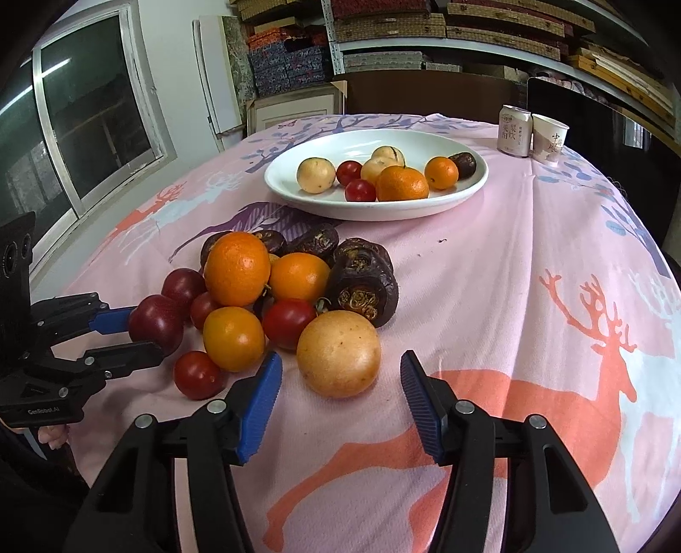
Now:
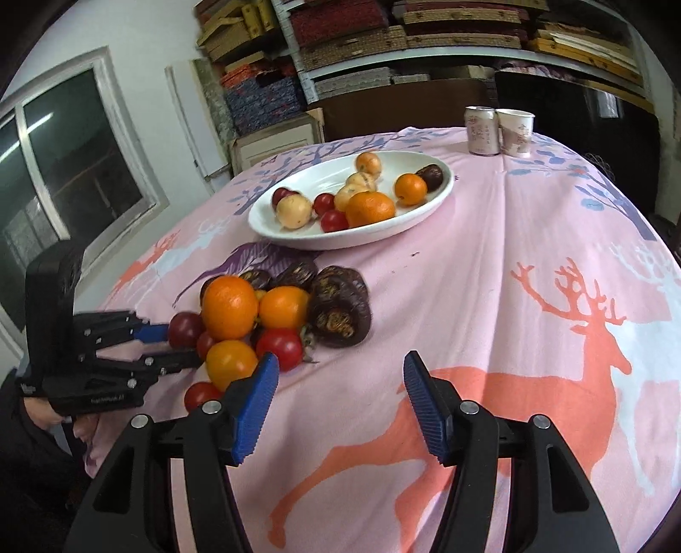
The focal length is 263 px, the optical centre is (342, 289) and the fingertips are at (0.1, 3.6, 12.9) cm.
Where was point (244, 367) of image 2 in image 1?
[248, 341]
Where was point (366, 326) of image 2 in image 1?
[392, 309]
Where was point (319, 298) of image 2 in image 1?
[345, 271]
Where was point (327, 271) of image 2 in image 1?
[351, 242]
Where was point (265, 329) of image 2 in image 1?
[275, 298]
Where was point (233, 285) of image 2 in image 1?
[247, 243]
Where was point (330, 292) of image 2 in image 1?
[359, 266]
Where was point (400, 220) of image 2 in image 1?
[432, 202]
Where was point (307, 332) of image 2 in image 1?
[324, 307]
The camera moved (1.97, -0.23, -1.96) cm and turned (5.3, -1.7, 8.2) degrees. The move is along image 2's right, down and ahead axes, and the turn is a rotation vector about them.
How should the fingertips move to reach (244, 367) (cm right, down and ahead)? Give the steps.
Match in image 1: (248, 341)
Lens distortion: too large to triangulate
Estimated depth ≈ 14.9 cm
Right of the camera ≈ -6.0 cm
Down from the camera ≈ 4.8 cm
From the fingertips = (right, down, depth) - fingertips = (-6.0, 4.8, 14.9) - (0.1, 3.6, 12.9) = (-6.1, 1.2, 2.0) cm
Is that point where the fingertips would close? no
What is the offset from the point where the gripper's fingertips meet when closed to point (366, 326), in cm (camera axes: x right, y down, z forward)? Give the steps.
Match in image 1: (392, 309)
Lens distortion: small
Without the rotation = (392, 309) rotated by (-5.3, 1.7, -8.2) degrees = (405, 326)
Parallax in x = 405 - 366 = 39 px
Pixels from centre = 405 - 342 = 63 px
Depth = (focal length × move right - pixels from centre × move ahead) / parallax = (263 × 1.97 - 63 × (-1.96)) / 39 = (518.11 - (-123.48)) / 39 = 641.59 / 39 = 16.5 cm
Right of the camera = (x - centre x) × depth / focal length = (366 - 342) × 16.5 / 263 = 1.5 cm
Down from the camera = (y - centre y) × depth / focal length = (326 - 289) × 16.5 / 263 = 2.3 cm
From the fingertips = (right, down, depth) - fingertips = (1.5, 2.3, 16.5) - (0.1, 3.6, 12.9) = (1.4, -1.3, 3.6) cm
Is that point where the fingertips would close? no
